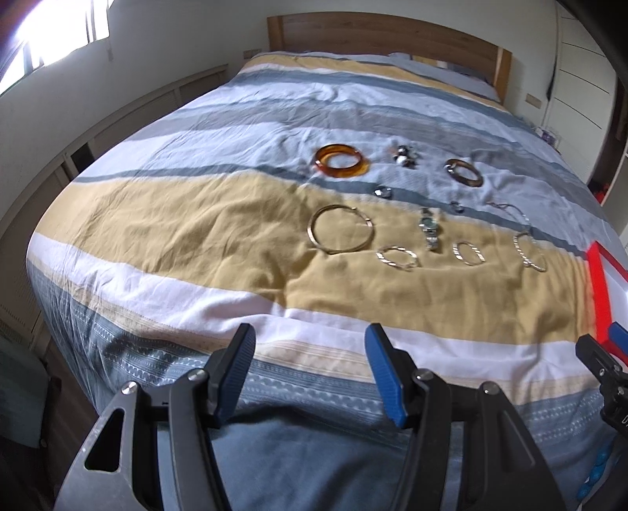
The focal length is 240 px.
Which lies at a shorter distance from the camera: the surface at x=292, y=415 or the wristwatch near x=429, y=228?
The surface at x=292, y=415.

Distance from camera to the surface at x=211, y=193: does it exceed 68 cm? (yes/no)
No.

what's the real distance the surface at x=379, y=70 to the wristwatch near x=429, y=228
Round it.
132 cm.

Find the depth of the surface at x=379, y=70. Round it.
100 cm.

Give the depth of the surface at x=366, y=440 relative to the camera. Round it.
12 cm.

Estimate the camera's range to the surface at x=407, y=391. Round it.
7 cm.

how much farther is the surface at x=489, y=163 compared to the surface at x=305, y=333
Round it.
19 cm.

